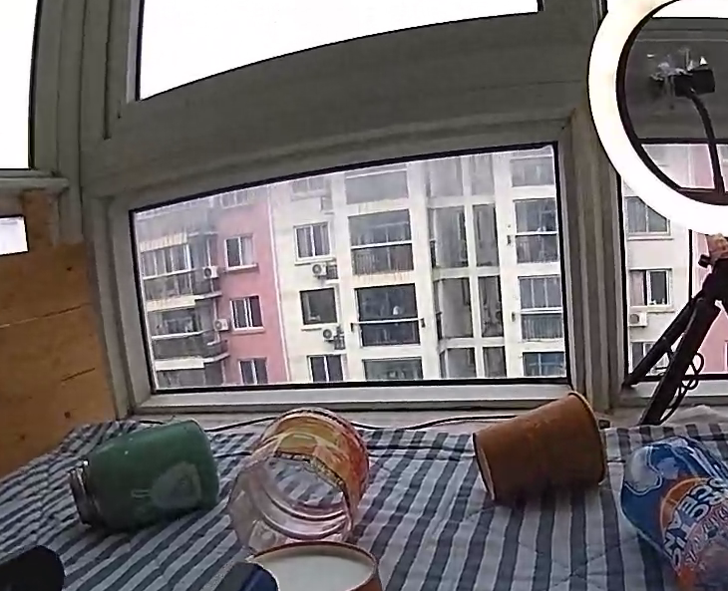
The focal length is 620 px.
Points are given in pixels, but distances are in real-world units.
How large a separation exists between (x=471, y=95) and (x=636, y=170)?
0.690 ft

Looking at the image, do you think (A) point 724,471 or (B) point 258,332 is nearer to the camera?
(A) point 724,471

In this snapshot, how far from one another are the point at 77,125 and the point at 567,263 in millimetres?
766

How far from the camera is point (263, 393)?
87.6 centimetres

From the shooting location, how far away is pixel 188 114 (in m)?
0.82

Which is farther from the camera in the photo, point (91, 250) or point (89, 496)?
point (91, 250)

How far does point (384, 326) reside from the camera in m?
0.82

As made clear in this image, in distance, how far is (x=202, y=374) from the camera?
94.1 centimetres

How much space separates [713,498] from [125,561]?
404 millimetres

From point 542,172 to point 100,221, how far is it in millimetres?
654

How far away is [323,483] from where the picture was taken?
37.9 cm

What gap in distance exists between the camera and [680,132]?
0.57m

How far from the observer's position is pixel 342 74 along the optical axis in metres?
0.73

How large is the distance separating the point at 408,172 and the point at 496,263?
0.16 m

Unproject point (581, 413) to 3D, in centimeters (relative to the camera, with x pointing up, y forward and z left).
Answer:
(-8.5, 42.6, -15.9)

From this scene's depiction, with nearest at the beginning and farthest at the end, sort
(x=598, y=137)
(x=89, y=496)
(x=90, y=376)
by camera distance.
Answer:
(x=89, y=496), (x=598, y=137), (x=90, y=376)

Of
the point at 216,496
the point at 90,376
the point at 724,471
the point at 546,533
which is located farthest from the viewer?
the point at 90,376

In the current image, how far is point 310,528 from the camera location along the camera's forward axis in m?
0.39

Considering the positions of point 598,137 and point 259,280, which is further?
point 259,280

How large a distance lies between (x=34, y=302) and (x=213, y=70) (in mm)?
401

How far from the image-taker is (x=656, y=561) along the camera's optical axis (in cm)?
31.1

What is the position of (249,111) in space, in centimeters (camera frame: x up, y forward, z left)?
(24.4, 78.3, 15.8)

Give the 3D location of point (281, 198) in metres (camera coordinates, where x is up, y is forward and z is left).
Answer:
(0.136, 0.851, 0.117)
